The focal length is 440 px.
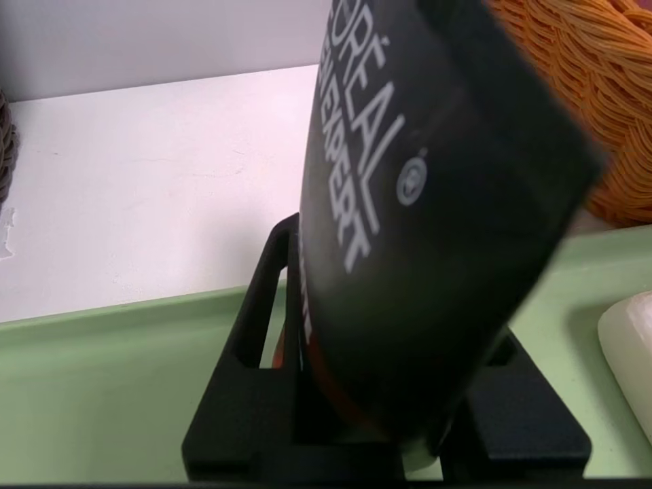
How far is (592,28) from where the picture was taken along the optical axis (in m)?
0.125

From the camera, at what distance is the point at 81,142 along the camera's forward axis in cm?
23.3

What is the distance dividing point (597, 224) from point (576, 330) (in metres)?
0.056

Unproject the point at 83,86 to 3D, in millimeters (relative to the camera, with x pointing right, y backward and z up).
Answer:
(-147, -259, 95)

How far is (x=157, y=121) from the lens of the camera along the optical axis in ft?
0.796

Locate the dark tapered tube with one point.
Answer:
(430, 203)

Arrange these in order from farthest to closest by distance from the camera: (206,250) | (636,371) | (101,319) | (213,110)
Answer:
(213,110), (206,250), (101,319), (636,371)

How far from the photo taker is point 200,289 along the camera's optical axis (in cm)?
17.6

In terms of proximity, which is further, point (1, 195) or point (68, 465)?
point (1, 195)

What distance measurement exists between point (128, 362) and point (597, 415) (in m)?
0.160

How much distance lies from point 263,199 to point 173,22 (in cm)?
12.3

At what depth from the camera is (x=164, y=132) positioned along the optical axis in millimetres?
236

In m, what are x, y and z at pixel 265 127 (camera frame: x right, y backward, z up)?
(-0.033, -0.237, 0.064)

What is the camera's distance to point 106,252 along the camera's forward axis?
7.43 inches

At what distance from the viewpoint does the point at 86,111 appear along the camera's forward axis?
250mm

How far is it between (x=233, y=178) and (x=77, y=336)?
0.098 metres

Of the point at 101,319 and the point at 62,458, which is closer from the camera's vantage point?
the point at 62,458

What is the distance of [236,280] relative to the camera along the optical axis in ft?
0.585
